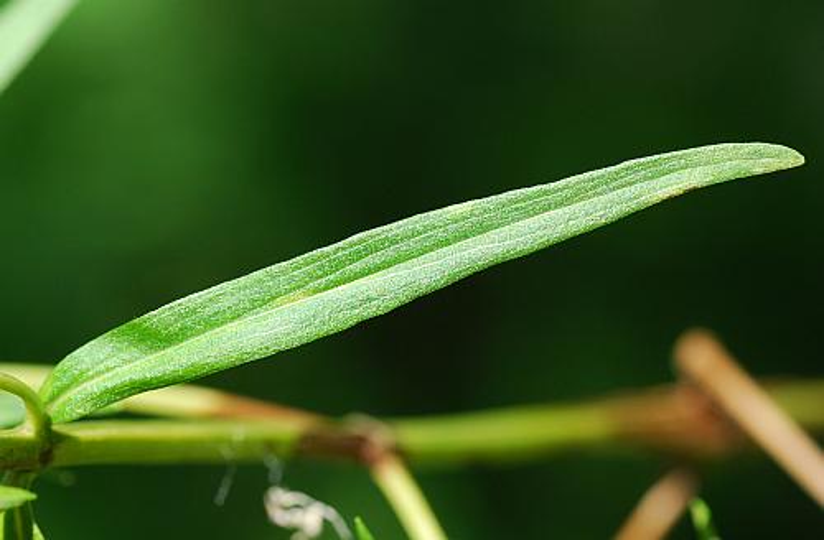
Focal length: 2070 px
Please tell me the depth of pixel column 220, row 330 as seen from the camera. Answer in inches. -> Close to 4.2 inches.
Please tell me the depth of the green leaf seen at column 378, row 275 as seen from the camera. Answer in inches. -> Close to 4.1 inches.
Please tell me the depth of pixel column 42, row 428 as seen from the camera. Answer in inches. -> Close to 4.2 inches.
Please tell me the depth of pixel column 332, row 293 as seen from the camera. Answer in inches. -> Close to 4.1 inches.
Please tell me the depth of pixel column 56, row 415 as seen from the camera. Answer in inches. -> Close to 4.3 inches.
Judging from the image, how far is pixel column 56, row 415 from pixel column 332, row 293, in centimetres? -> I get 1.6 centimetres.
